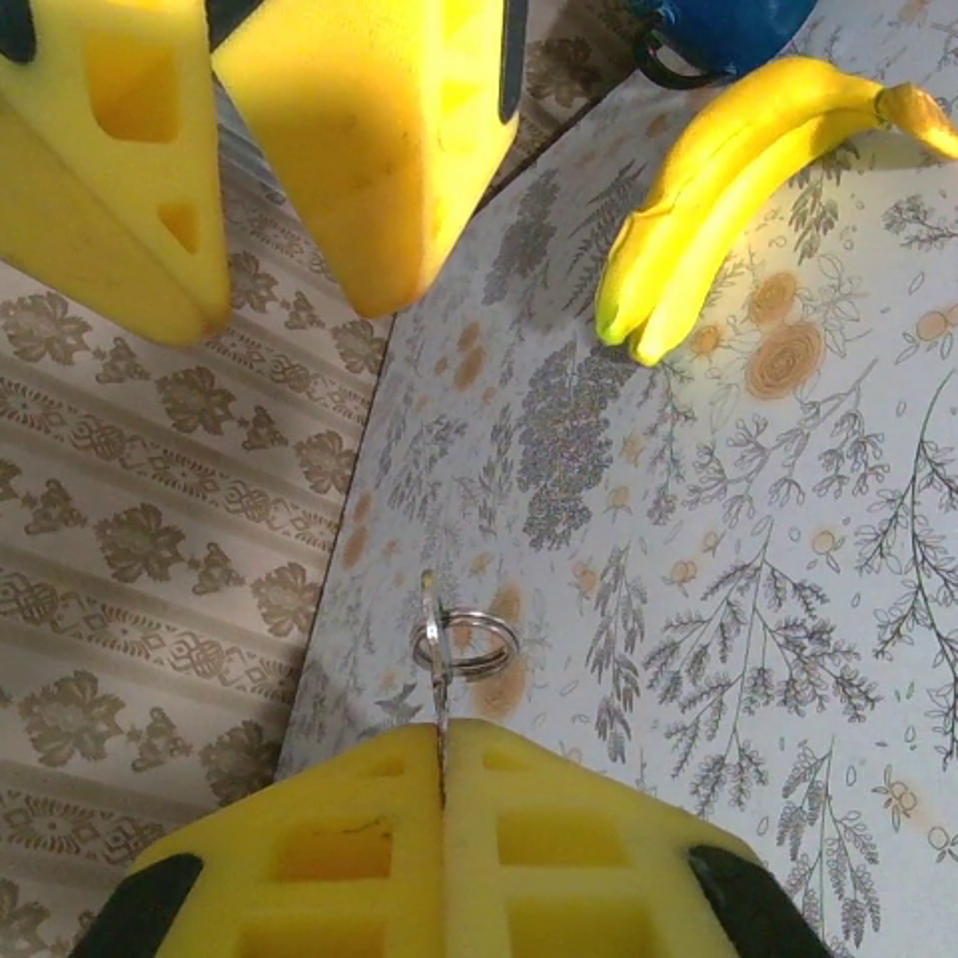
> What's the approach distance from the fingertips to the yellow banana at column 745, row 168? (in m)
0.340 metres
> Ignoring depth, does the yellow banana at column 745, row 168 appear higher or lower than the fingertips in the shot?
higher
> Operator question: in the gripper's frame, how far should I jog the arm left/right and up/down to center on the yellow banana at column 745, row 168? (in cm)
right by 15.1 centimetres, then up by 4.4 centimetres
